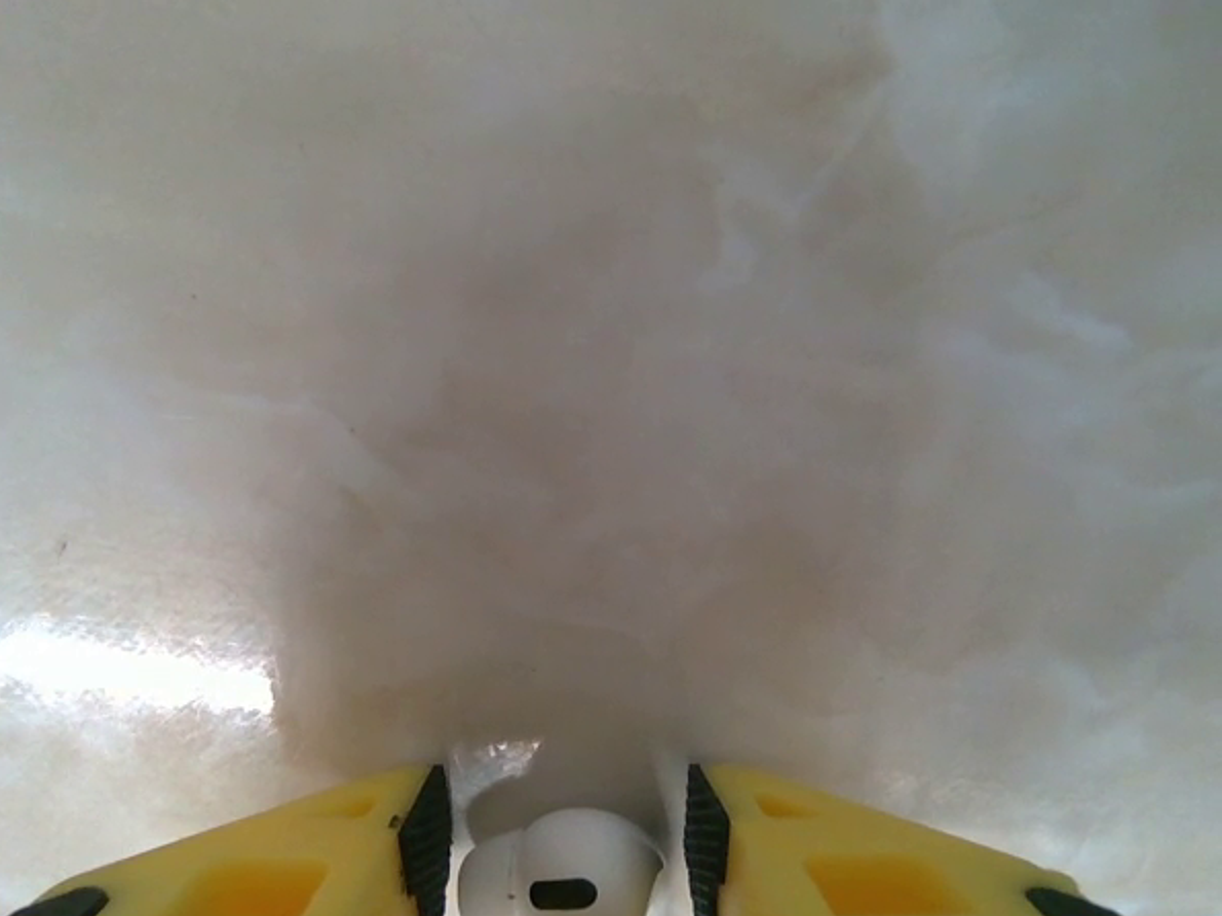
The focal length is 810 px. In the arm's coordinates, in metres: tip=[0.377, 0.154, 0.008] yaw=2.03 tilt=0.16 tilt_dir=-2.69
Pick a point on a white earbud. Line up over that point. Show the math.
White earbud: at (549, 888)
Spot straight below the gripper: (570, 804)
Offset right in the picture ~ -0.003 m
Offset up in the picture ~ -0.003 m
Picture right, in the arm's axes = (cos(yaw), sin(yaw)) = (cos(2.03), sin(2.03)) = (-0.443, 0.896)
Picture up, in the arm's axes = (-sin(yaw), cos(yaw)) = (-0.896, -0.443)
Move = offset right * picture right + offset up * picture up = -0.003 * (-0.443, 0.896) + (-0.003) * (-0.896, -0.443) = (0.004, -0.001) m
Target = tip + move = (0.377, 0.154) + (0.004, -0.001) = (0.381, 0.153) m
Distance to move = sqrt(0.004**2 + (-0.001)**2) = 0.004 m
Lined up before the move (within 0.02 m)? 0.004 < 0.02, so yes
